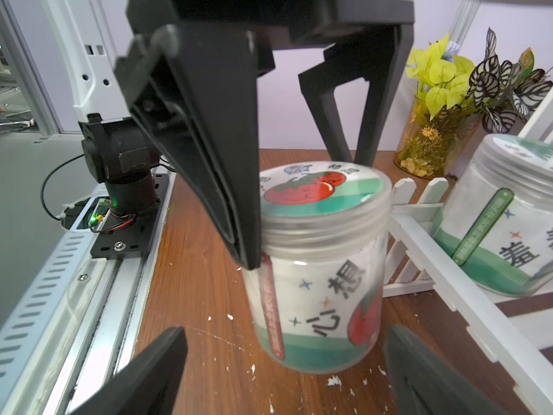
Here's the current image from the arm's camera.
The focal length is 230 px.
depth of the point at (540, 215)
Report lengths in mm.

The point at (540, 215) sits about 140 millimetres away.

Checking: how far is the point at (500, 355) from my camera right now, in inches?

Close to 5.3 inches.

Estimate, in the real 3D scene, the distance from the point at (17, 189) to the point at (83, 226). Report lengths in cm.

About 21.5 centimetres apart.

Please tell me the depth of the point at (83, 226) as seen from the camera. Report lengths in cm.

38.5 centimetres or so.

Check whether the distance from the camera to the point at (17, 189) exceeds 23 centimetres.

yes

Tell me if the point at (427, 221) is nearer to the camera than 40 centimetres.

yes

